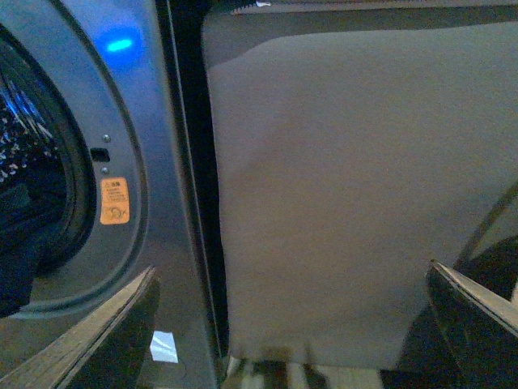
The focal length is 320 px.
How far away is the washing machine at (99, 206) from the hand's fingertips? In centimeters, please. -> Approx. 27.5 centimeters.
